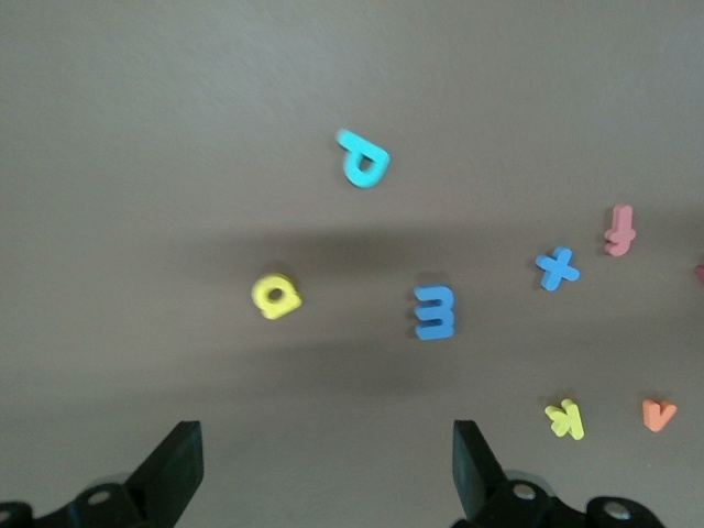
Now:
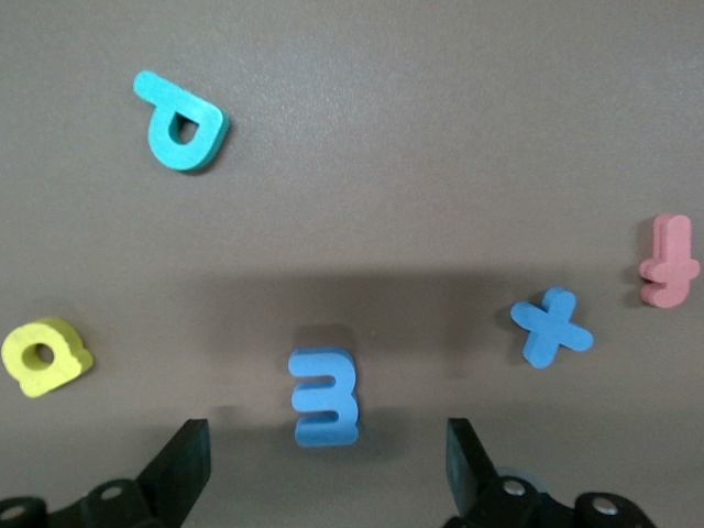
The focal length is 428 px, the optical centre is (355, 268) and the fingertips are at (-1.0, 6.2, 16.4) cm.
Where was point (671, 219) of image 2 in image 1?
[622, 208]
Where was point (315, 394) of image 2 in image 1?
[430, 310]
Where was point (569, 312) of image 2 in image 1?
[567, 260]
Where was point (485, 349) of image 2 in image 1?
[521, 281]
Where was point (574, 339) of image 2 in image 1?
[569, 274]
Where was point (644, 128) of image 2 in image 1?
[608, 155]
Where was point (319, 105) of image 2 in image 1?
[437, 143]
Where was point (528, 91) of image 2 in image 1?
[547, 132]
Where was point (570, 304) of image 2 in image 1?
[568, 255]
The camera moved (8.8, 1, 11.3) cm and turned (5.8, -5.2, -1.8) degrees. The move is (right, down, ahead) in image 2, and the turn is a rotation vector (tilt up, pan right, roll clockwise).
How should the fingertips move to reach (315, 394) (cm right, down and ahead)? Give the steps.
In image 1: (430, 310)
Lens distortion: small
With the camera's turn undone = (430, 310) rotated by (-5.8, 5.2, 1.8) degrees = (470, 359)
Parallax in x = 470 - 315 = 155 px
Pixels from centre = 470 - 355 = 115 px
Depth = (focal length · move right - pixels from centre · move ahead) / parallax = (428 · 8.8 - 115 · 11.3) / 155 = (3766.4 - 1299.5) / 155 = 2466.9 / 155 = 15.9 cm
Right of the camera = (x - centre x) · depth / focal length = (315 - 355) · 15.9 / 428 = -1.5 cm
Down from the camera = (y - centre y) · depth / focal length = (394 - 268) · 15.9 / 428 = 4.7 cm
From the fingertips = (right, down, depth) - fingertips = (-1.5, 4.7, 15.9) - (-1.0, 6.2, 16.4) = (-0.5, -1.5, -0.5) cm
Would the fingertips close on that exact spot? maybe
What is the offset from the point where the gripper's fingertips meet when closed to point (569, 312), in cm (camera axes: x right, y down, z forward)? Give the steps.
In image 1: (567, 260)
Lens distortion: small
With the camera's turn undone = (567, 260) rotated by (-5.8, 5.2, 1.8) degrees = (618, 312)
Parallax in x = 618 - 569 = 49 px
Pixels from centre = 618 - 355 = 263 px
Depth = (focal length · move right - pixels from centre · move ahead) / parallax = (428 · 8.8 - 263 · 11.3) / 49 = (3766.4 - 2971.9) / 49 = 794.5 / 49 = 16.2 cm
Right of the camera = (x - centre x) · depth / focal length = (569 - 355) · 16.2 / 428 = 8.1 cm
Down from the camera = (y - centre y) · depth / focal length = (312 - 268) · 16.2 / 428 = 1.7 cm
From the fingertips = (right, down, depth) - fingertips = (8.1, 1.7, 16.2) - (-1.0, 6.2, 16.4) = (9.1, -4.5, -0.2) cm
Would the fingertips close on that exact spot? no
